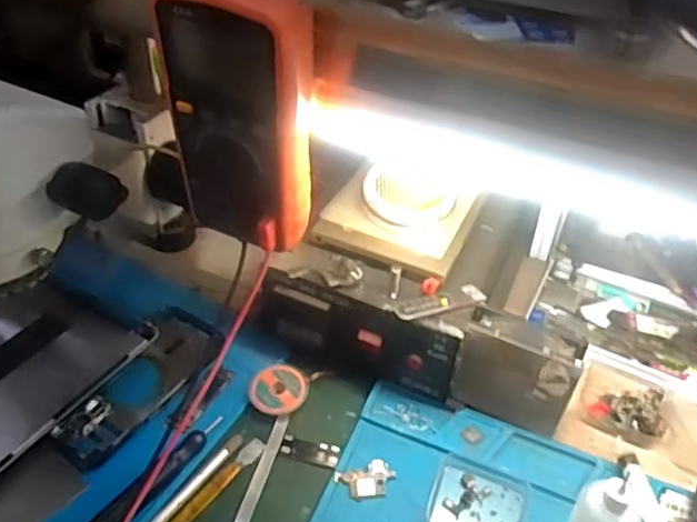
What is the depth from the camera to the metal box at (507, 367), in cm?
46.9
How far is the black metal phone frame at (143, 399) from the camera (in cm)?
50.4
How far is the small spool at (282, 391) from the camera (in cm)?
49.7
